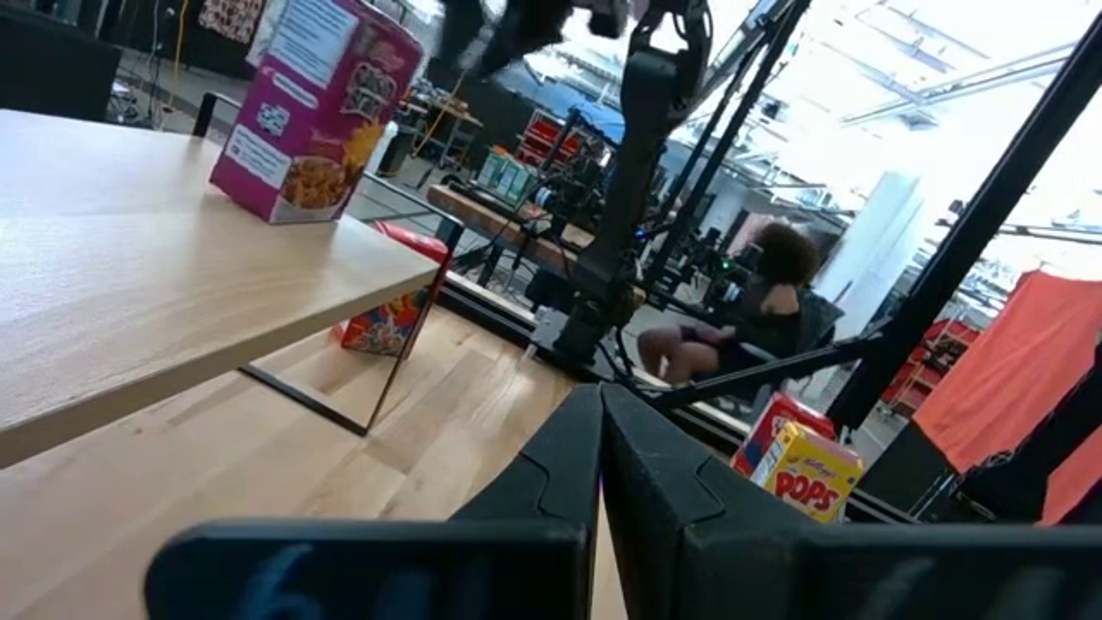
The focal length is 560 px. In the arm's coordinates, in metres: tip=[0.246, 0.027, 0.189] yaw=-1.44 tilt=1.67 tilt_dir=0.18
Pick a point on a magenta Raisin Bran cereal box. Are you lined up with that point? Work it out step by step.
Magenta Raisin Bran cereal box: pixel (338, 66)
Where the gripper would land if it went straight down: below the image
Error right in the image: about -0.156 m
Error up in the image: about 0.207 m
Image right, in the arm's axes = (cos(yaw), sin(yaw)) = (cos(-1.44), sin(-1.44)) = (0.130, -0.991)
Image up, in the arm's axes = (-sin(yaw), cos(yaw)) = (0.991, 0.130)
Move = error right * image right + error up * image up = -0.156 * (0.130, -0.991) + 0.207 * (0.991, 0.130) = (0.185, 0.182) m
Goal = tip + move = (0.246, 0.027) + (0.185, 0.182) = (0.431, 0.209) m
Length of the move = sqrt(0.185^2 + 0.182^2) = 0.260 m
Lined up (within 0.02 m)? 0.260 >= 0.02, so no
